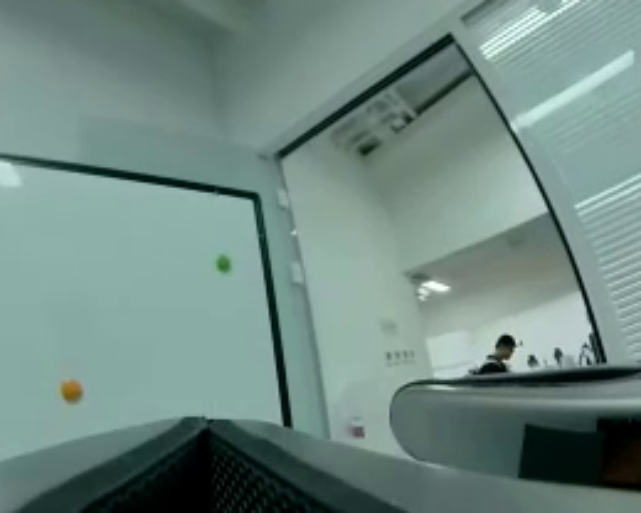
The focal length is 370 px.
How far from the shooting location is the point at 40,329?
1.378 ft

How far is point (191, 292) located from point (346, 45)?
4.926 ft

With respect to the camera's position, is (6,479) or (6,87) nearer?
(6,479)

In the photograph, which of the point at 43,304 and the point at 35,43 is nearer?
the point at 43,304

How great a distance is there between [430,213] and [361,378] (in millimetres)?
1491

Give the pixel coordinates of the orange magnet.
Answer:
[72,388]

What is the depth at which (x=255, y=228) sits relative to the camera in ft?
2.47

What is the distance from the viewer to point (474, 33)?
1276 millimetres

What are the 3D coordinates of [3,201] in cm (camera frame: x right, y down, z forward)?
(-48.5, -8.6, 43.5)

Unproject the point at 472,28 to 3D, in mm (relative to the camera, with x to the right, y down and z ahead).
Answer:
(607, -822, 1285)

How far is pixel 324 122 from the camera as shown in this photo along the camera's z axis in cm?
172.2

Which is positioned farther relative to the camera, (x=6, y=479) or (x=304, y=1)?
(x=304, y=1)

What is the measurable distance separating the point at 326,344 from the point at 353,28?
4.742 feet

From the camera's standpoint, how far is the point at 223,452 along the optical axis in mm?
93

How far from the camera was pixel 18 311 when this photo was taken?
0.41 metres

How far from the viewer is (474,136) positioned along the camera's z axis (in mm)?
2743

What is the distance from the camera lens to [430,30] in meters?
1.40

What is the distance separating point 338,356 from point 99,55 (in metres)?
1.84
